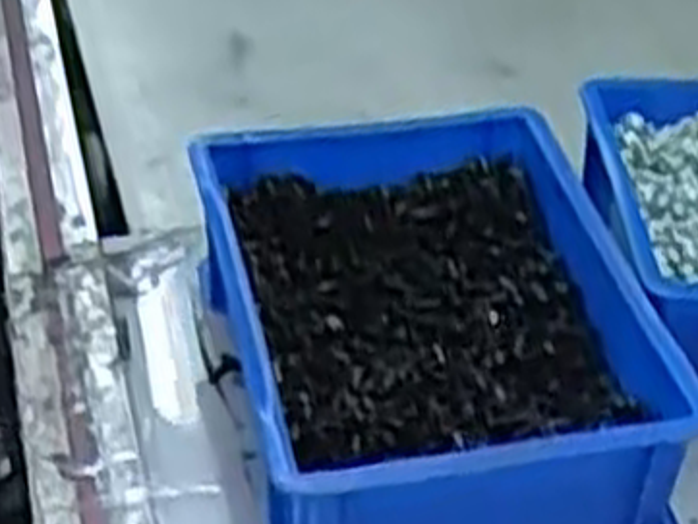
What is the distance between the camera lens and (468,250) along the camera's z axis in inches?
23.64

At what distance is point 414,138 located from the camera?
2.042 feet

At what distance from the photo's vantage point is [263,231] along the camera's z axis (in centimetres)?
58.4

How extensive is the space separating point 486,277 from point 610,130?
11.5 centimetres

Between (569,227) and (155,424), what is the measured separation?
0.177 metres

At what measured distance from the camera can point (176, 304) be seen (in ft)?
2.044

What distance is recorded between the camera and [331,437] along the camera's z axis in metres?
0.510

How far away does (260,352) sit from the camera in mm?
510

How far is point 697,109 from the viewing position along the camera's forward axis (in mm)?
655

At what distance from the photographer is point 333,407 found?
0.517 m

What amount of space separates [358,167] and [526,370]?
12.9cm

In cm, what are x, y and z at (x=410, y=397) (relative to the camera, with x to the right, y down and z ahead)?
(2.2, 4.7, 52.4)

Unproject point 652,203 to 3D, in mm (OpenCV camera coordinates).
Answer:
(122, -23, 606)

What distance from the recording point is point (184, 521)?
53.8cm

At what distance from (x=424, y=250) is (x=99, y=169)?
0.719 ft

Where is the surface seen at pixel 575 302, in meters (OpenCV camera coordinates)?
(0.086, 0.016, 0.576)
